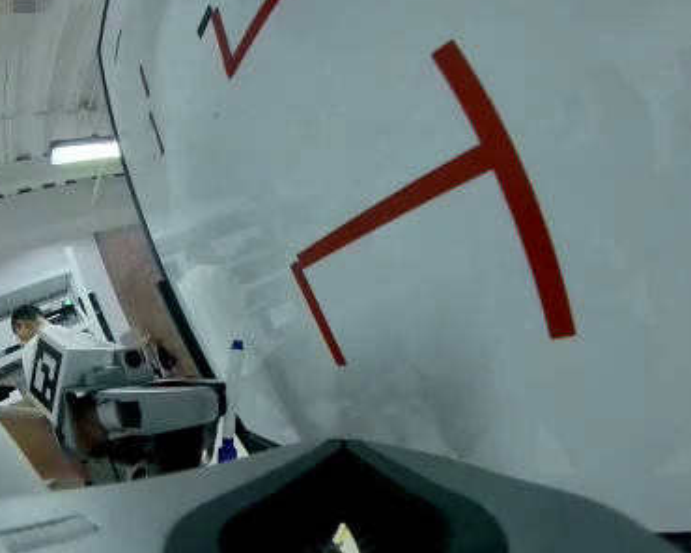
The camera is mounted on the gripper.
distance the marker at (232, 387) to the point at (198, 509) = 15.3 cm
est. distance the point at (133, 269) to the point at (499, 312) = 579.3 cm
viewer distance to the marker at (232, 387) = 18.8 cm
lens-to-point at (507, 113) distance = 8.6 cm
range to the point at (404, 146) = 11.7 cm
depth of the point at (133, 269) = 440.8 cm
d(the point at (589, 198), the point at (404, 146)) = 7.5 cm
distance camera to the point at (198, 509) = 4.7 cm
